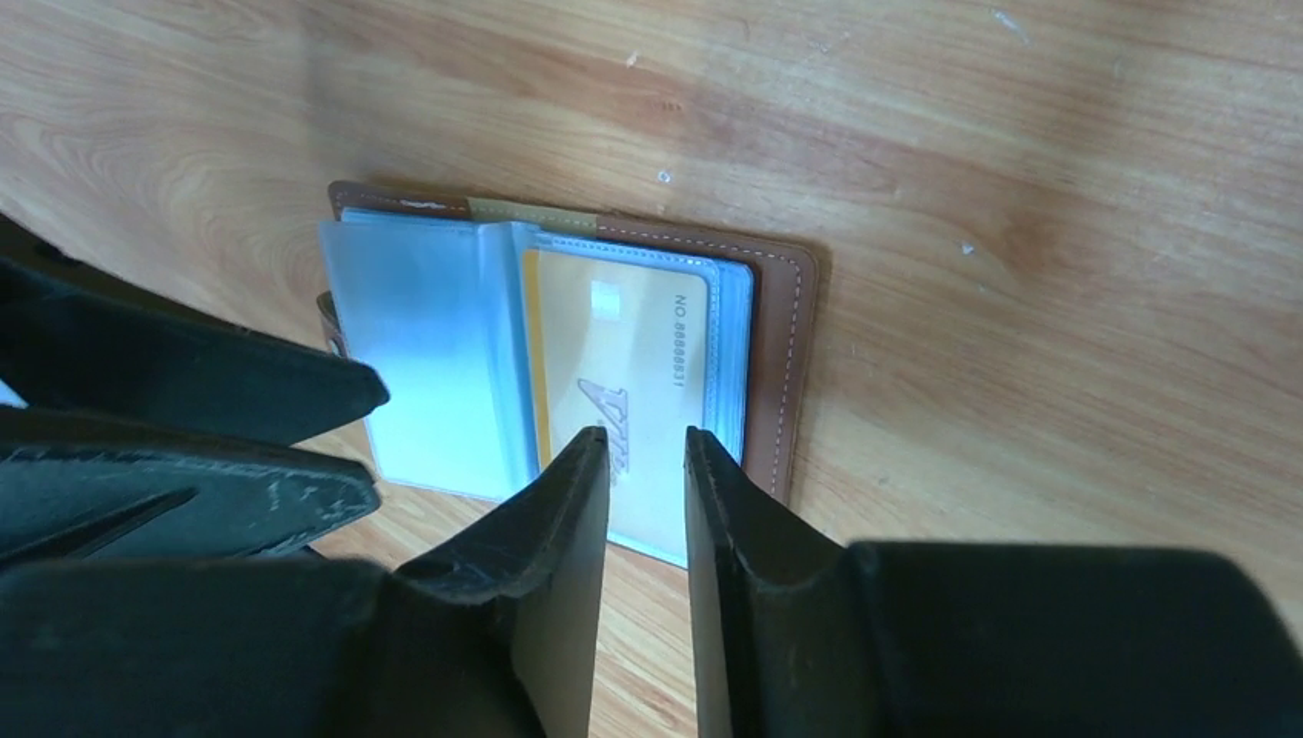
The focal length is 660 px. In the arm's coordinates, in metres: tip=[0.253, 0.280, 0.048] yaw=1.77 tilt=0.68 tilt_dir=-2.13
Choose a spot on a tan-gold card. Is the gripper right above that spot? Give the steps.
Tan-gold card: at (612, 314)
Going straight down, the gripper lands at: (675, 397)
Offset right in the picture ~ -0.017 m
Offset up in the picture ~ 0.020 m
Picture right, in the arm's axes = (cos(yaw), sin(yaw)) = (cos(1.77), sin(1.77)) = (-0.198, 0.980)
Picture up, in the arm's axes = (-sin(yaw), cos(yaw)) = (-0.980, -0.198)
Move = offset right * picture right + offset up * picture up = -0.017 * (-0.198, 0.980) + 0.020 * (-0.980, -0.198) = (-0.016, -0.021) m
Goal = tip + move = (0.253, 0.280) + (-0.016, -0.021) = (0.237, 0.259) m
Distance to move = sqrt((-0.016)**2 + (-0.021)**2) = 0.026 m
Lined up (within 0.02 m)? 0.026 >= 0.02, so no
